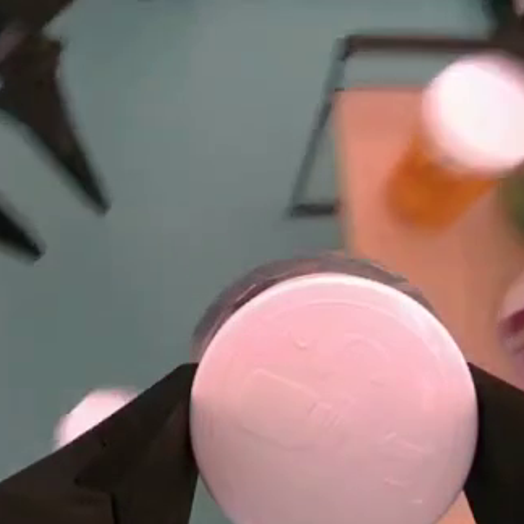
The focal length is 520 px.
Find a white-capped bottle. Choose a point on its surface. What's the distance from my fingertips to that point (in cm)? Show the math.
Where the fingertips would meet: at (319, 382), depth ≈ 10.9 cm
White-capped bottle: at (332, 414), depth ≈ 8.6 cm
Forward = object depth - fingertip depth = 8.6 - 10.9 = -2.3 cm
Right of the fingertips ≈ 0.0 cm
Down from the fingertips ≈ 0.1 cm
Total distance = √(forward² + right² + down²) = √((-2.3)² + 0.0² + 0.1²) = 2.3 cm
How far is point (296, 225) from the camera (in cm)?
40.4
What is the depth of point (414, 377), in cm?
8.6
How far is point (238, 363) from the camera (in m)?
0.09
